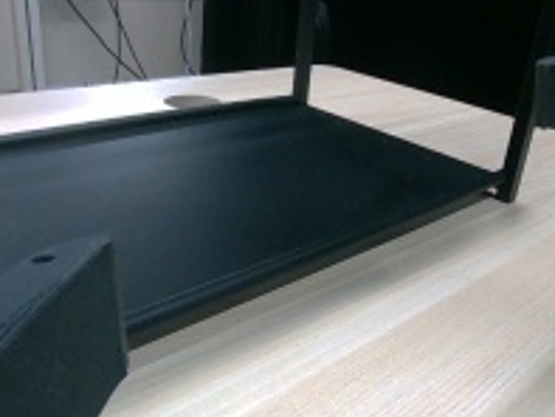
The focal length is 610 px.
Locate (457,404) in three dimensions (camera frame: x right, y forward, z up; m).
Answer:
(0.064, 0.209, -0.069)

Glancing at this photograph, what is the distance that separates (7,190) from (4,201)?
13 millimetres

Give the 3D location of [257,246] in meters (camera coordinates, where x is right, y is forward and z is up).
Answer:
(-0.008, 0.291, -0.018)

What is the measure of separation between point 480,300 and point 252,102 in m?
0.27

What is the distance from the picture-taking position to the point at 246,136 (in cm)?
43.7

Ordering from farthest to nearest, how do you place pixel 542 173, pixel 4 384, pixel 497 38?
pixel 497 38, pixel 542 173, pixel 4 384

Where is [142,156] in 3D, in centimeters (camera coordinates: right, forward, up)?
(-8.2, 39.1, 3.2)

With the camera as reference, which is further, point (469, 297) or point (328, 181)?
point (328, 181)

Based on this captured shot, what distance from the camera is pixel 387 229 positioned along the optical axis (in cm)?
31.3

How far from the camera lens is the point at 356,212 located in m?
0.33

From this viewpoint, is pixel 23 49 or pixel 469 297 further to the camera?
pixel 23 49

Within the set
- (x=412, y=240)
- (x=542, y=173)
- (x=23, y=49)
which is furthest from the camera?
(x=23, y=49)

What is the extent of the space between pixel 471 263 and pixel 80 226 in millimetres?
193

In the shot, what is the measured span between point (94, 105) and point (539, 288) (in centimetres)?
39.5

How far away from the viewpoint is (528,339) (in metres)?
0.25

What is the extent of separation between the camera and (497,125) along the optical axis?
0.54 meters

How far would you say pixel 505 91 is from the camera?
1.19 metres

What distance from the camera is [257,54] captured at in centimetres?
164.3

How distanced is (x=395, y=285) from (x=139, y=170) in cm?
17.0

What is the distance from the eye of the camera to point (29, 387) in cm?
7.1

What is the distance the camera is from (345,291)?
276 mm

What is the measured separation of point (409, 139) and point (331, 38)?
1063 millimetres
